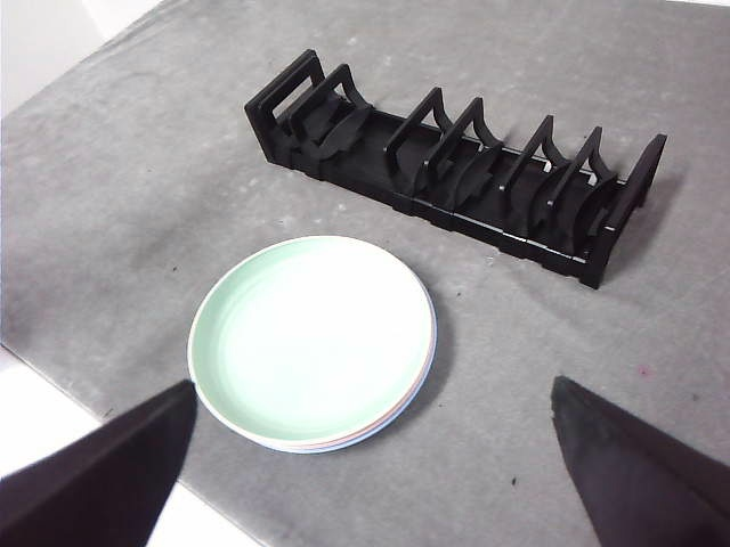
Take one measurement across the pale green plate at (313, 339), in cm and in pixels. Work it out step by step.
Actual size ~ 21.1 cm
Edge pixels: (188, 363), (434, 321)
Size in pixels = sqrt((434 - 188)**2 + (363 - 321)**2) = 250 px
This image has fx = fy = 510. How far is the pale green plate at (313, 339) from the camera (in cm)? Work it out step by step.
Distance from the camera = focal length * actual size / size in pixels = 510 * 21.1 / 250 = 43.0 cm
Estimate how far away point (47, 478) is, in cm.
7.9
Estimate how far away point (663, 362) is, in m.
0.400
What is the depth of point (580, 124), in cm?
57.0
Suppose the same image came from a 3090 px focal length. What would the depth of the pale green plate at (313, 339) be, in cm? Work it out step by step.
Distance from the camera = focal length * actual size / size in pixels = 3090 * 21.1 / 250 = 260.8 cm
